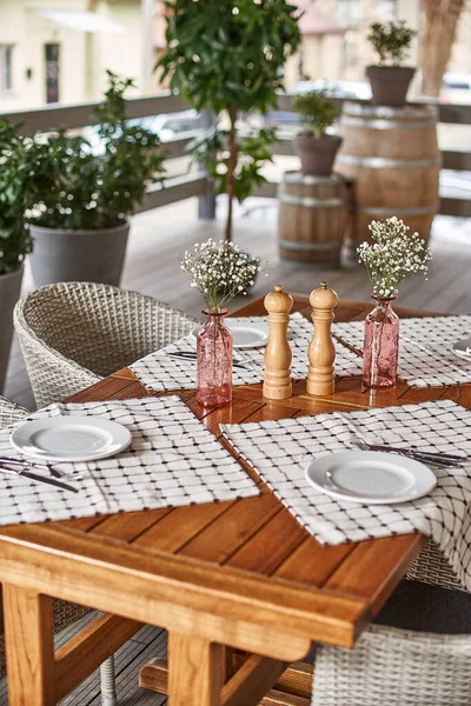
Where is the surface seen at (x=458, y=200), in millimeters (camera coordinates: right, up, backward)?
(1481, 1012, -6914)

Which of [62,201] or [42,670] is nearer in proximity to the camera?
[42,670]

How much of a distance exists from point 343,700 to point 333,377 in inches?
32.5

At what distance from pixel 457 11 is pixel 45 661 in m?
7.79

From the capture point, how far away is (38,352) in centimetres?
253

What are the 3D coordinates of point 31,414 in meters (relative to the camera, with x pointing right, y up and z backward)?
(-0.41, -0.12, -2.08)

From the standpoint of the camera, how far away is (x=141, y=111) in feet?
21.8

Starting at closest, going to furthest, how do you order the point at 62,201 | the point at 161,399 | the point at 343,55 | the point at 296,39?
the point at 161,399 → the point at 62,201 → the point at 296,39 → the point at 343,55

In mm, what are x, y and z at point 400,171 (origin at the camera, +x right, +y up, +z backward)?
(971, 1068, -6113)

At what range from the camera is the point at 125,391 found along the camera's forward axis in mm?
2221

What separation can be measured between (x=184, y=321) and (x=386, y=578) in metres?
1.49

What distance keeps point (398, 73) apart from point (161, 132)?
256cm

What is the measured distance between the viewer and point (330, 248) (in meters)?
6.08

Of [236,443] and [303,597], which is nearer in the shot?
[303,597]

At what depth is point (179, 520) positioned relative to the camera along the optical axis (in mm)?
1644

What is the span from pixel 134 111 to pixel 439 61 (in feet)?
10.3

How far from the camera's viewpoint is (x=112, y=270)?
15.7 ft

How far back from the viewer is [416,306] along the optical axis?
17.9ft

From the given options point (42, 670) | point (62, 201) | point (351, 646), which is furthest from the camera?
point (62, 201)

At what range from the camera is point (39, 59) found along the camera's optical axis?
805cm

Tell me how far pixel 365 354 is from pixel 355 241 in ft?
13.7

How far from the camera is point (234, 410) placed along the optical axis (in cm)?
213

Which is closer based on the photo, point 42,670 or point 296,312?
point 42,670
